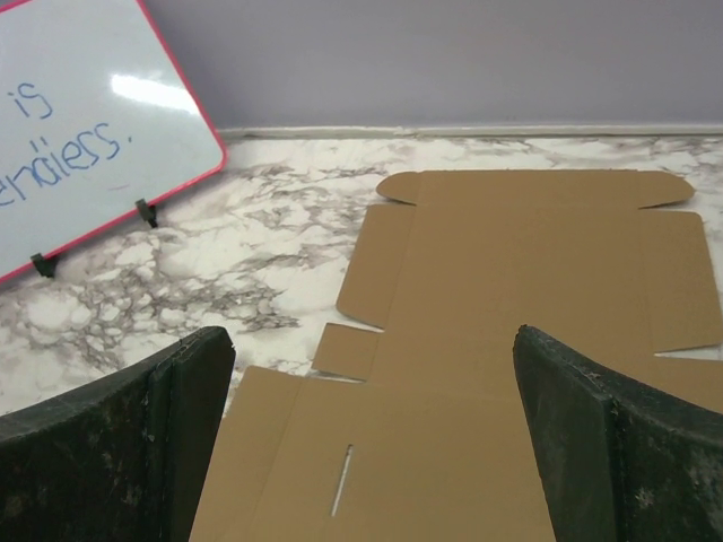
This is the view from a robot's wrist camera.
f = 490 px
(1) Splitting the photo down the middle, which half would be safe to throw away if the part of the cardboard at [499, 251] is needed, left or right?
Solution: Left.
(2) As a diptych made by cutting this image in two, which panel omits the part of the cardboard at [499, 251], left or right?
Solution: Left.
